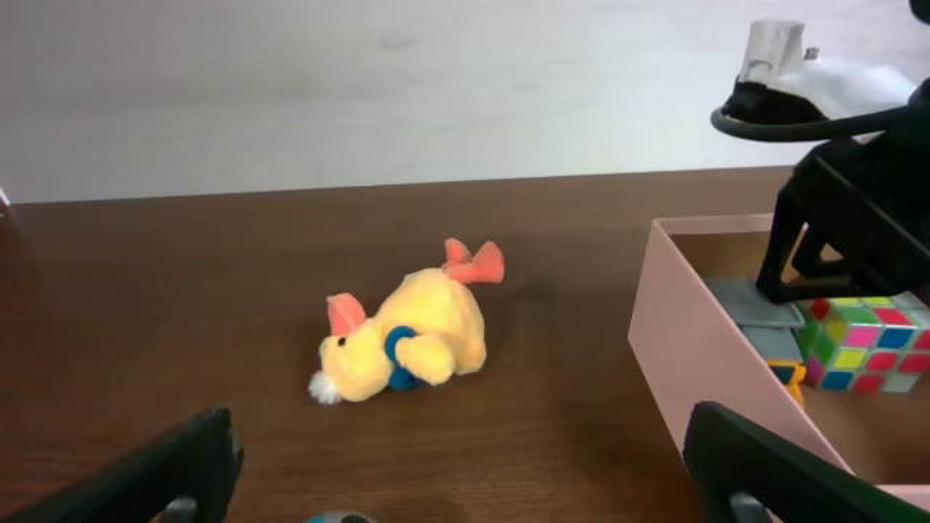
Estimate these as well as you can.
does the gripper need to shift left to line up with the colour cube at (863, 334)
No
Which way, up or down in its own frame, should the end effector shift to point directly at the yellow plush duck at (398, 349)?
Down
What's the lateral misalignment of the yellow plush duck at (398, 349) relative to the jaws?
Left 0.043 meters
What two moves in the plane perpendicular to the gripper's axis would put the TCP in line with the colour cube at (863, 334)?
Right 0.244 meters, down 0.094 meters
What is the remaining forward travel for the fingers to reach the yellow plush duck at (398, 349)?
About 0.172 meters
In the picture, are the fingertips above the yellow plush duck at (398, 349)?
No
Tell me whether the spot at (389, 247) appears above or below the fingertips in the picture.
Above
